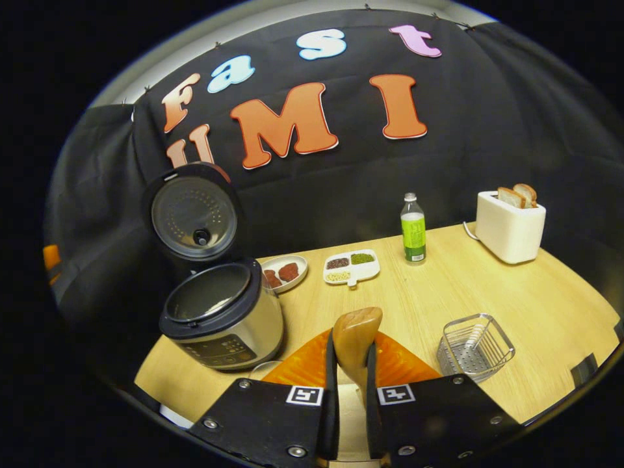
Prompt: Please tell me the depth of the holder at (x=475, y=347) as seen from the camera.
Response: Approx. 20.3 centimeters.

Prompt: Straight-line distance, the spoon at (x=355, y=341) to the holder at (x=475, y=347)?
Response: Approx. 28.5 centimeters.

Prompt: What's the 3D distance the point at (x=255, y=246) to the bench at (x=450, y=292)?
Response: Approx. 78.7 centimeters.

